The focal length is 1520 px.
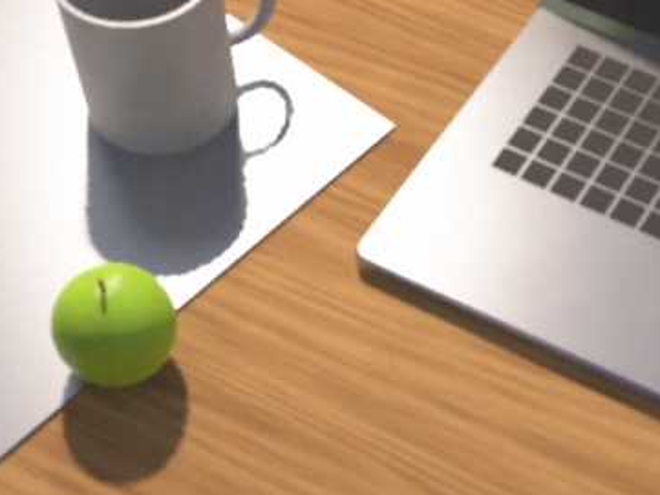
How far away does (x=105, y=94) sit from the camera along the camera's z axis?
88.0 cm

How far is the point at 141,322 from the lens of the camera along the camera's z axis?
774mm

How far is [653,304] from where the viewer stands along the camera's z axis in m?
0.81

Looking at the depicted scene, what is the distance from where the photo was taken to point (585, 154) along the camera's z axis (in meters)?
0.88

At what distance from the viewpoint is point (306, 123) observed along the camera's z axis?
0.92 m

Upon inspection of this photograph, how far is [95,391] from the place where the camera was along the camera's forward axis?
0.81m

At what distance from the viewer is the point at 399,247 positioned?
0.85 m
